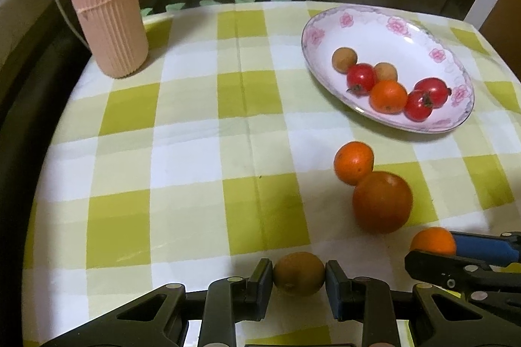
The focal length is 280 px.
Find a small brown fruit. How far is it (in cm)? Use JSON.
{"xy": [297, 270], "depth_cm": 14.6}
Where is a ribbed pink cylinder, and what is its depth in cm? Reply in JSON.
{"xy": [105, 10], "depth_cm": 14.6}
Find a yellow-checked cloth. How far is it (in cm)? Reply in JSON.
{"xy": [188, 157], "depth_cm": 20.3}
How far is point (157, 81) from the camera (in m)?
0.226
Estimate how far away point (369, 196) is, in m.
0.179
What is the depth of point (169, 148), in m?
0.203
